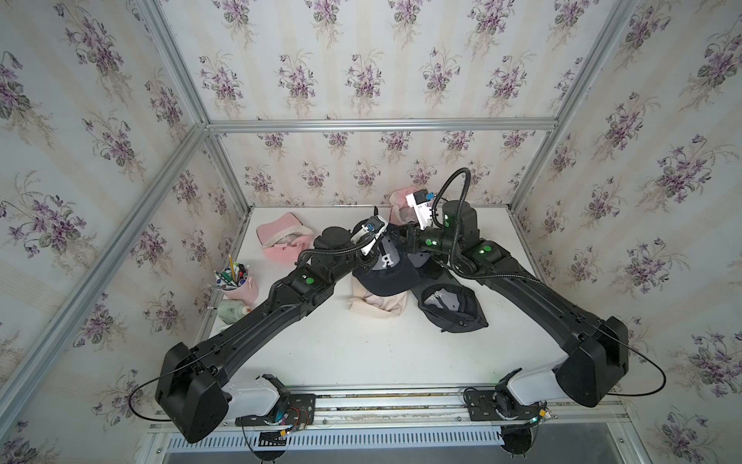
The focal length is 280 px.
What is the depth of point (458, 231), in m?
0.567
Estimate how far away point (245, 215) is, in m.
1.271
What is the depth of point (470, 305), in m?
0.947
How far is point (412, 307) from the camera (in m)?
0.935
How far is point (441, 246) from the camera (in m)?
0.637
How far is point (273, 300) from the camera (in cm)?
50.6
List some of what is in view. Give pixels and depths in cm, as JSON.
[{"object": "pink cap", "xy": [283, 239], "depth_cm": 111.5}, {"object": "pink pen holder cup", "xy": [235, 282], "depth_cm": 90.5}]
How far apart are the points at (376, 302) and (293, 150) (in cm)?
64.8
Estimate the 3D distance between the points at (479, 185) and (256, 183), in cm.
94.7
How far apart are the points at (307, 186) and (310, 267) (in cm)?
68.6
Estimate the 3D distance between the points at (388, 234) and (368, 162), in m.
0.501
